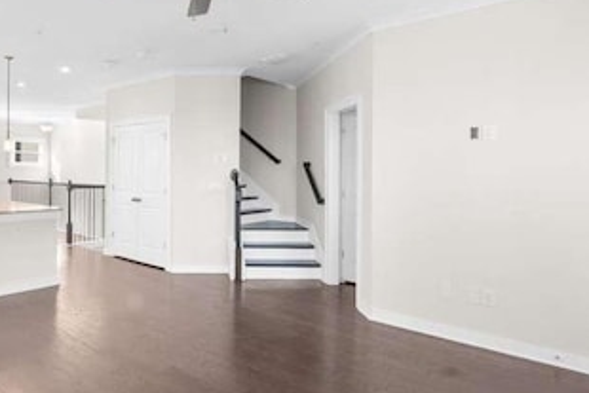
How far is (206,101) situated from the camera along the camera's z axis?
5971 mm

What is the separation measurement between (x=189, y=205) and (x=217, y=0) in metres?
3.09

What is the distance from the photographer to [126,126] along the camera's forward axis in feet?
21.0

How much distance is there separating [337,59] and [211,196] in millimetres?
2352

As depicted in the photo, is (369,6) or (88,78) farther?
(88,78)

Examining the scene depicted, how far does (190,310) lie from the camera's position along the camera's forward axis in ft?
14.4

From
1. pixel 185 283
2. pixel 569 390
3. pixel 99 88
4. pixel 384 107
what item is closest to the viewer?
pixel 569 390

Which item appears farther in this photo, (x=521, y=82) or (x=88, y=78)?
(x=88, y=78)

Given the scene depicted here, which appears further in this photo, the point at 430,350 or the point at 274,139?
the point at 274,139

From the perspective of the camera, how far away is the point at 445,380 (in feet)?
11.3

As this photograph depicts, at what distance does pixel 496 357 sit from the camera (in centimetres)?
394

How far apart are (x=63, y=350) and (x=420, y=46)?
390cm

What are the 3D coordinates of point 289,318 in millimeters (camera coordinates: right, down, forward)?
(-129, 1126, 4429)

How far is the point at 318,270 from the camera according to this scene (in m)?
6.13

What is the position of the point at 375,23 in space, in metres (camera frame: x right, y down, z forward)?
(0.66, -1.61, 4.35)

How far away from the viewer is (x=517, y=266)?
400cm

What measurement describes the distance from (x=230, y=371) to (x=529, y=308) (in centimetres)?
229

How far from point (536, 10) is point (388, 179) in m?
1.66

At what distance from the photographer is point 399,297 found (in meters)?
4.46

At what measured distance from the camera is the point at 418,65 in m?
4.26

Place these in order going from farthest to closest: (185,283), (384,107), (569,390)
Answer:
(185,283) → (384,107) → (569,390)

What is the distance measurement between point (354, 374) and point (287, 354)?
19.5 inches

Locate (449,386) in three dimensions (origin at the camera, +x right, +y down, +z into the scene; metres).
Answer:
(0.90, 1.20, 3.35)
